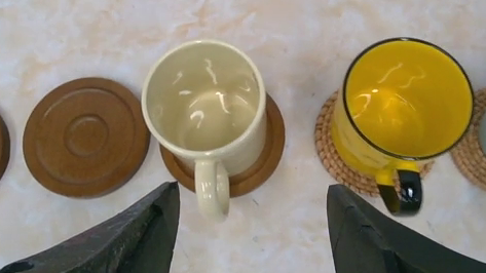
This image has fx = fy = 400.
Operator: How far is the dark wooden coaster at x=86, y=135 from where the fingertips are?
A) 0.415 m
B) 0.158 m
C) 0.256 m
Robot: C
